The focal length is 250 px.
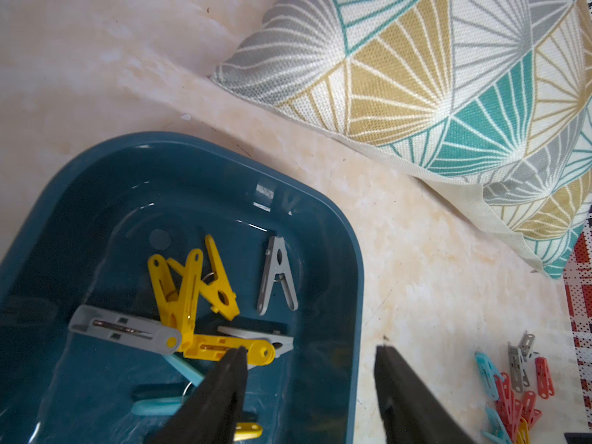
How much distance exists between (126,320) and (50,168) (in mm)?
95

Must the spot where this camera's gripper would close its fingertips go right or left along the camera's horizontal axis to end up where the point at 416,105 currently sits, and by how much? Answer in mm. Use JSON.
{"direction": "right", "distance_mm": 71}

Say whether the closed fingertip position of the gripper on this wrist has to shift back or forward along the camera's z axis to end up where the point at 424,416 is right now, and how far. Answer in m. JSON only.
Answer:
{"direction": "back", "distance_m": 0.035}

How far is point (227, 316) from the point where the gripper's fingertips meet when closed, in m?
0.091

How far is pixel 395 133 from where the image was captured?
6.49 inches

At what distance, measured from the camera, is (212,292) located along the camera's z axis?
168 millimetres

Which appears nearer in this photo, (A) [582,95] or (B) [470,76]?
(B) [470,76]

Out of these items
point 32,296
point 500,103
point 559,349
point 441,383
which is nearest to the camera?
point 32,296

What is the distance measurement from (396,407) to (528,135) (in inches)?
8.30

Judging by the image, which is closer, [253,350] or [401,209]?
[253,350]

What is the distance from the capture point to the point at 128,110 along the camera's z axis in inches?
7.00

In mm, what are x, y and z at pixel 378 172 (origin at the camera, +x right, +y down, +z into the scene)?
(98, -54, 289)

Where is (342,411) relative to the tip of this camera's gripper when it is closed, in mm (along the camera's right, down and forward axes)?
(22, 54, 50)

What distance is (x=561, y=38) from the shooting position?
169 mm

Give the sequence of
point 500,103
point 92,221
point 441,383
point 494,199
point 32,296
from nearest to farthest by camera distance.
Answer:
point 32,296 → point 92,221 → point 500,103 → point 494,199 → point 441,383

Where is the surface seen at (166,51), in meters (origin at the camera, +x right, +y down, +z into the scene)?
(-0.099, -0.124, 0.197)

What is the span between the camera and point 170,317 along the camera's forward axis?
151 mm

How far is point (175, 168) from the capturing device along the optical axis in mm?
143

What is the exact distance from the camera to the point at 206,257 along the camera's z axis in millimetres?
179

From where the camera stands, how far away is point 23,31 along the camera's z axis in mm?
159

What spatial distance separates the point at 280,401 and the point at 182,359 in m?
0.076

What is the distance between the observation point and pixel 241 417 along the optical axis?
0.565 feet

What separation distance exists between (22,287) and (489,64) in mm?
261

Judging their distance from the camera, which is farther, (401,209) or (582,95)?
(401,209)

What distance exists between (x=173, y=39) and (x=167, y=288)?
0.180m

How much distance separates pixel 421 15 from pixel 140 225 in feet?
0.675

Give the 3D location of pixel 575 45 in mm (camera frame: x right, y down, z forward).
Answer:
(214, -127, 177)
